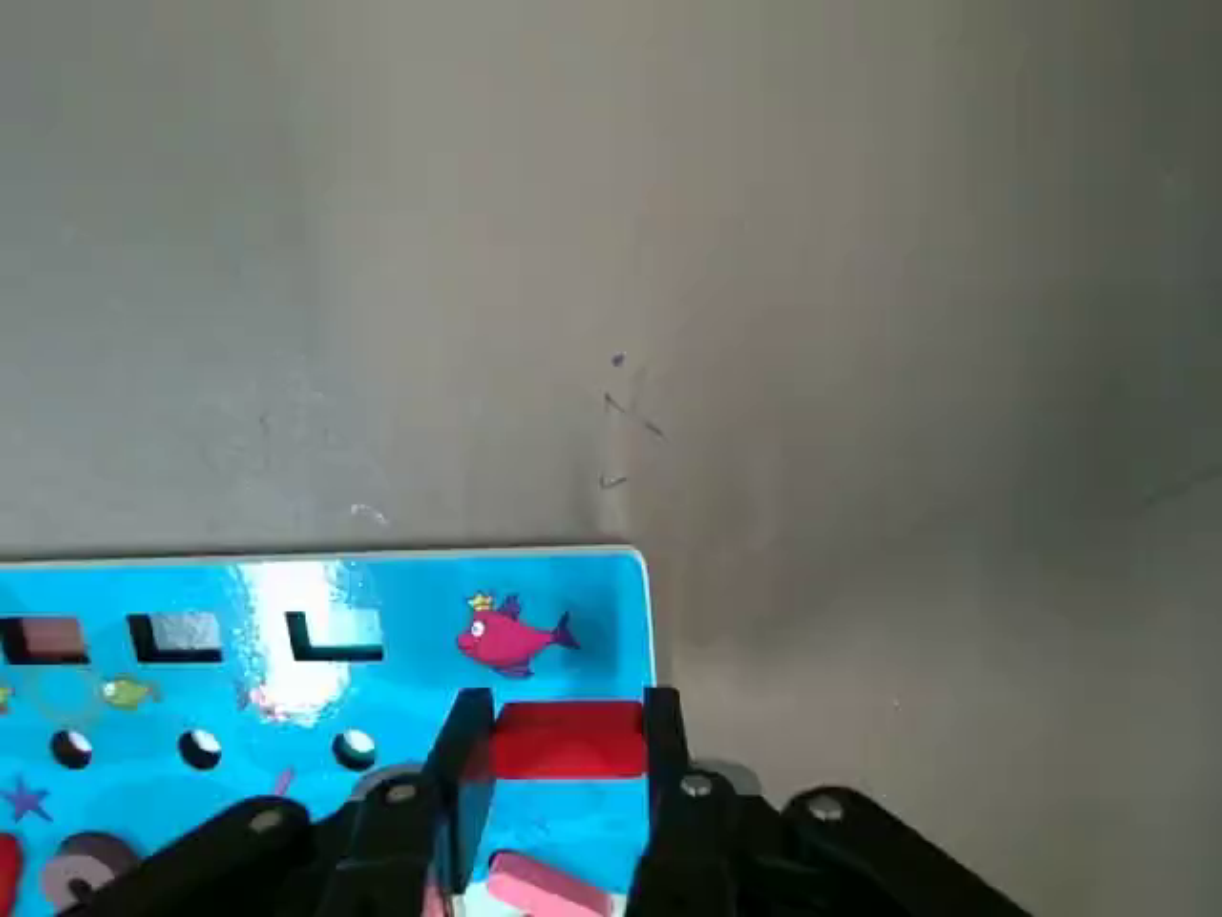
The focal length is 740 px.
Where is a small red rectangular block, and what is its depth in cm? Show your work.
Position in the image: (545, 740)
Edge pixels: (568, 702), (568, 778)
Apparent span = 778 - 702 = 76 px
True span ≈ 1.5 cm
Depth = focal length × true span / apparent span = 740 × 1.5 / 76 = 14.6 cm
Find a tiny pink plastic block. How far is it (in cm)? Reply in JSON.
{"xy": [524, 883], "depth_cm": 18.8}
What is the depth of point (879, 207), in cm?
15.6
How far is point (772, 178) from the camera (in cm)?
15.8
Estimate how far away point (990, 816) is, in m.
0.183
